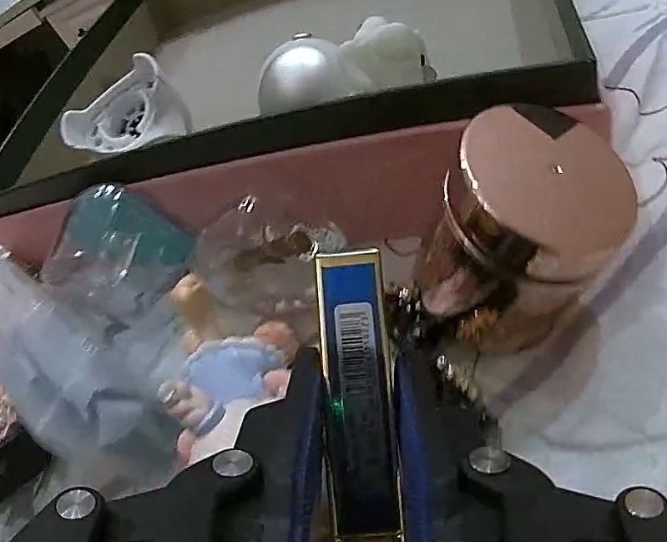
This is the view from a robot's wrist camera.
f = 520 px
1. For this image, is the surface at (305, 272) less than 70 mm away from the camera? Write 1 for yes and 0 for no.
0
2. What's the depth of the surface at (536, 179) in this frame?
about 104 mm
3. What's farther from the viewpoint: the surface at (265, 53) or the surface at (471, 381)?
the surface at (265, 53)
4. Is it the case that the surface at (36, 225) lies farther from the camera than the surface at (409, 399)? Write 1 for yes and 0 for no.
1
